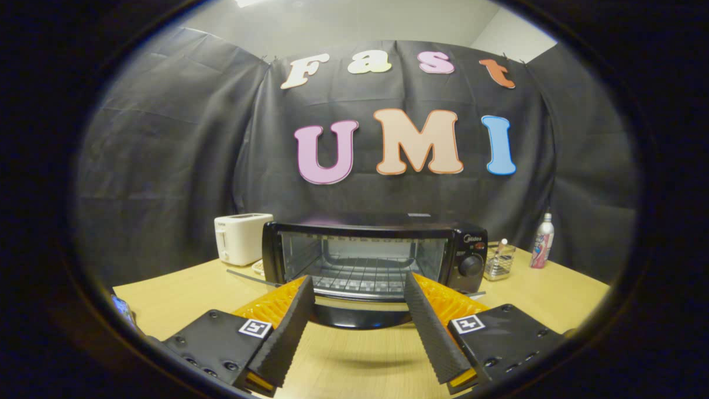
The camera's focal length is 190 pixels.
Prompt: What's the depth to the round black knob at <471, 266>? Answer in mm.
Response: 212 mm

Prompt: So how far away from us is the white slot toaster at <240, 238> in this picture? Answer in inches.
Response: 19.2 in

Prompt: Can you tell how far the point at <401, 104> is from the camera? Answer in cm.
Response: 72.8 cm

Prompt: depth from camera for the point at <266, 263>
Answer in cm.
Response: 25.9 cm

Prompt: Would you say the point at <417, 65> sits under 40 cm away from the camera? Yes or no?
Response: no

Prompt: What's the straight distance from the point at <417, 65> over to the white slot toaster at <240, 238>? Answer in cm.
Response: 116.4 cm

